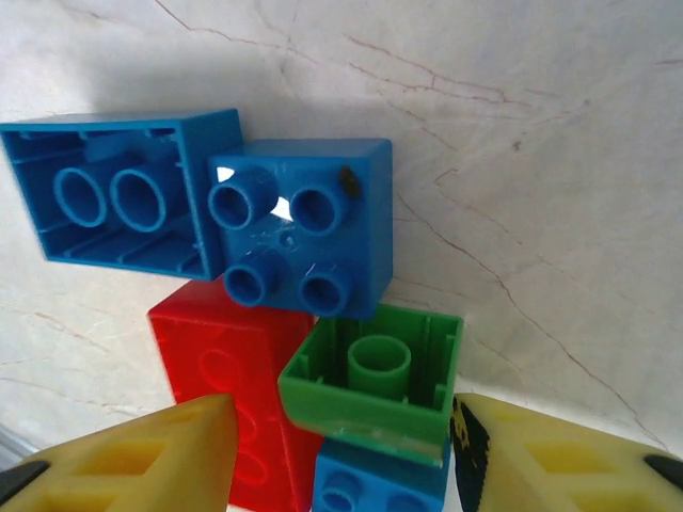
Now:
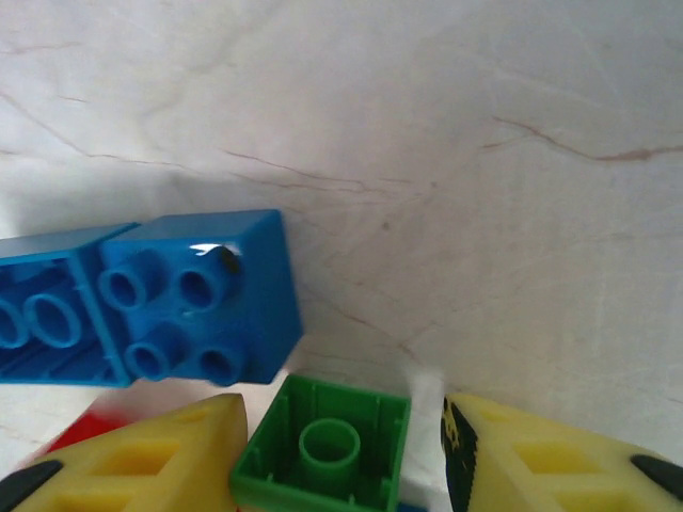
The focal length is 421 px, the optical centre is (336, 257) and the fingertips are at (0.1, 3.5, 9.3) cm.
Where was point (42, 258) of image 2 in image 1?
[142, 126]
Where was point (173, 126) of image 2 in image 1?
[293, 2]
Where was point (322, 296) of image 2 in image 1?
[424, 216]
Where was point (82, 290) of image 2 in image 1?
[184, 169]
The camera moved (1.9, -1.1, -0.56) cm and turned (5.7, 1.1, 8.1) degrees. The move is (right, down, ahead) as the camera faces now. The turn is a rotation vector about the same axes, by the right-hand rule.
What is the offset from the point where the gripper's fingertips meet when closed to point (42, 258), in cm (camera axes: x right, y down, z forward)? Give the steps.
In image 1: (142, 126)
Lens distortion: small
With the camera's turn undone = (142, 126) rotated by (-5.7, -1.1, -8.1) degrees = (123, 198)
Disparity in x = 123 − 42 = 81 px
Pixels from centre = 123 − 336 = -213 px
Depth = (focal length × move right − pixels from centre × move ahead) ÷ disparity = (421 × 1.9 − (-213) × (-0.56)) ÷ 81 = (799.9 − 119.28) ÷ 81 = 680.62 ÷ 81 = 8.4 cm
Right of the camera = (x − centre x) × depth ÷ focal length = (42 − 336) × 8.4 ÷ 421 = -5.9 cm
Down from the camera = (y − centre y) × depth ÷ focal length = (258 − 257) × 8.4 ÷ 421 = 0.0 cm
From the fingertips = (right, down, depth) − fingertips = (-5.9, 0.0, 8.4) − (0.1, 3.5, 9.3) = (-6.0, -3.5, -0.9) cm
Would closing now pinch that exact spot? no
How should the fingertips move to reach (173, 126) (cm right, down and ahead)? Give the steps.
In image 1: (293, 2)
Lens distortion: small
With the camera's turn undone = (293, 2) rotated by (-5.7, -1.1, -8.1) degrees = (256, 64)
Disparity in x = 256 − 173 = 83 px
Pixels from centre = 256 − 336 = -80 px
Depth = (focal length × move right − pixels from centre × move ahead) ÷ disparity = (421 × 1.9 − (-80) × (-0.56)) ÷ 83 = (799.9 − 44.8) ÷ 83 = 755.1 ÷ 83 = 9.1 cm
Right of the camera = (x − centre x) × depth ÷ focal length = (173 − 336) × 9.1 ÷ 421 = -3.5 cm
Down from the camera = (y − centre y) × depth ÷ focal length = (126 − 257) × 9.1 ÷ 421 = -2.8 cm
From the fingertips = (right, down, depth) − fingertips = (-3.5, -2.8, 9.1) − (0.1, 3.5, 9.3) = (-3.6, -6.3, -0.2) cm
Would closing now pinch that exact spot? no
